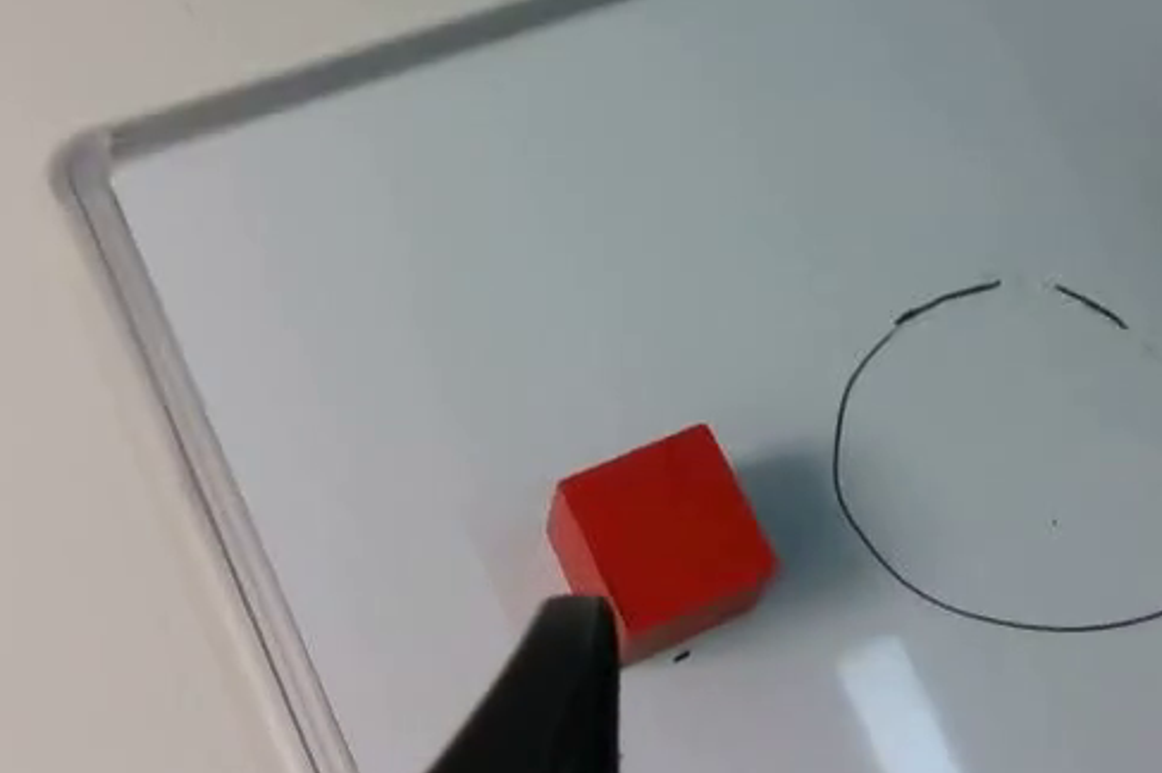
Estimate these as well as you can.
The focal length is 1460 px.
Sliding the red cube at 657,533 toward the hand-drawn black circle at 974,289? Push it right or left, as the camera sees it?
right
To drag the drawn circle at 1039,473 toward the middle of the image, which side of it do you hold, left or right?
left
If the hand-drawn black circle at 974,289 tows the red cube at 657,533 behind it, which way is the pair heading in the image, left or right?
right
